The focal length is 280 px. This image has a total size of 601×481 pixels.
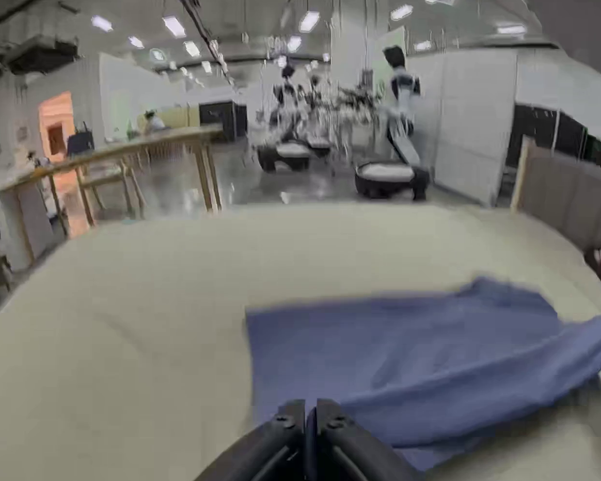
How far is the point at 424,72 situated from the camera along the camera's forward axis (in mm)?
2947

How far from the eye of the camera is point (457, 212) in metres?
1.01

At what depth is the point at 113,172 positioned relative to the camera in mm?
2356

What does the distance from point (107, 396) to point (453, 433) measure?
1.452ft

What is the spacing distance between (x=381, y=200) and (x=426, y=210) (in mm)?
1555

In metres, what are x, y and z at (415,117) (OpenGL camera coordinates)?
(1.500, 1.699, -3.308)

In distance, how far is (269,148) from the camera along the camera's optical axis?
3.57m

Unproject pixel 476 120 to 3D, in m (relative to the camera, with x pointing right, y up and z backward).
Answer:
(1.825, 1.351, -2.401)

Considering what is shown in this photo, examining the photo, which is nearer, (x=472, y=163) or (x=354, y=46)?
(x=472, y=163)

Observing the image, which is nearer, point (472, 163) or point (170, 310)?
point (170, 310)

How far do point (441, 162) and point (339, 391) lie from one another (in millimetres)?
3417

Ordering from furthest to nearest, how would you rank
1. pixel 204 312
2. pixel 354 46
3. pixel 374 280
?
1. pixel 354 46
2. pixel 374 280
3. pixel 204 312

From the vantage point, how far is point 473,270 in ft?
1.94

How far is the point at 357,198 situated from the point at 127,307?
2.40m

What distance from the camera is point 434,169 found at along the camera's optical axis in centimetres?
315.9

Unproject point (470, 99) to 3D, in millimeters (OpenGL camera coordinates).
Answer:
(1782, 1601, -2391)

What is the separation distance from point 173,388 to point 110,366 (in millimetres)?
130

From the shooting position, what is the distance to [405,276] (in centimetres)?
57.3

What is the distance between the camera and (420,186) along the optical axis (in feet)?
7.97

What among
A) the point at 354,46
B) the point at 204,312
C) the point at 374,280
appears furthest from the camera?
the point at 354,46

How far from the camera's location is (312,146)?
453.4 cm

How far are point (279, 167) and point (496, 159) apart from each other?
8.569 ft

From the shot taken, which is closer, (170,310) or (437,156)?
(170,310)
